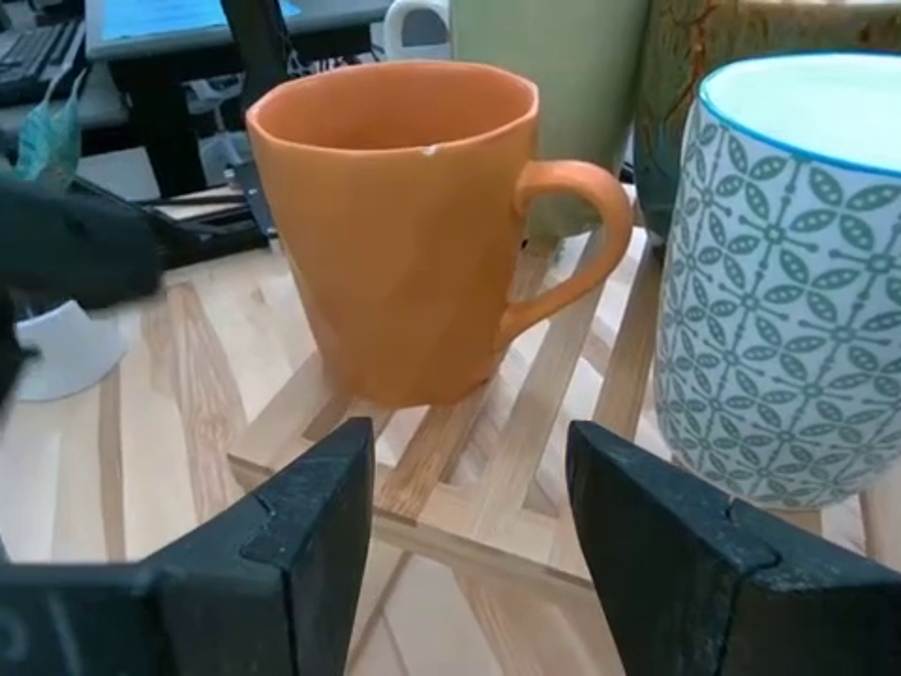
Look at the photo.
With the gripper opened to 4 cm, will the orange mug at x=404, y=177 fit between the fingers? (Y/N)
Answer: N
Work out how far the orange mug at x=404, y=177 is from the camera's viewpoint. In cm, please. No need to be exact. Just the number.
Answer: 16
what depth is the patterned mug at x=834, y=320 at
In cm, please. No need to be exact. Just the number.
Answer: 13
